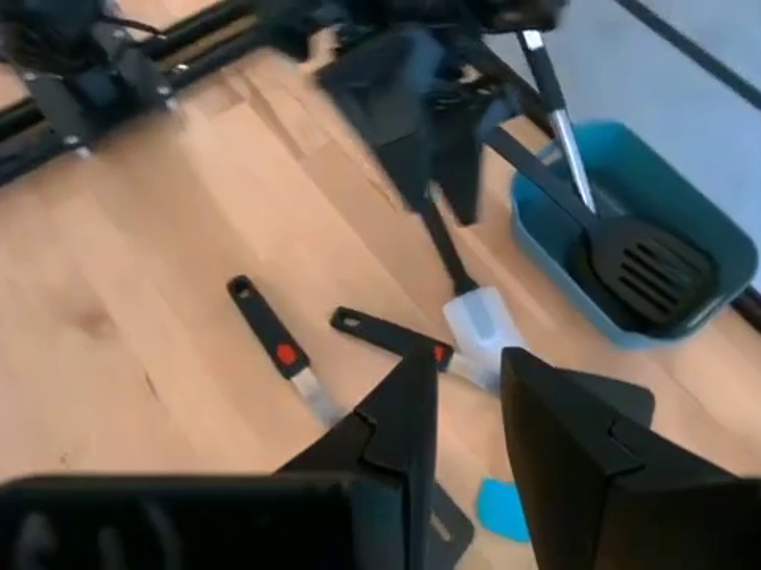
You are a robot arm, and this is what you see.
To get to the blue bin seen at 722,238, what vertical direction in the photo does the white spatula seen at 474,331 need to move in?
up
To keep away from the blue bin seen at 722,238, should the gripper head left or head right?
left
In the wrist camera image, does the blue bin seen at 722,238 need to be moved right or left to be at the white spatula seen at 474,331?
left
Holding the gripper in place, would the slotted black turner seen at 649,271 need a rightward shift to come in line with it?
no
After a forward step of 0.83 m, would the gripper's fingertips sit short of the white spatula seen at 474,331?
no
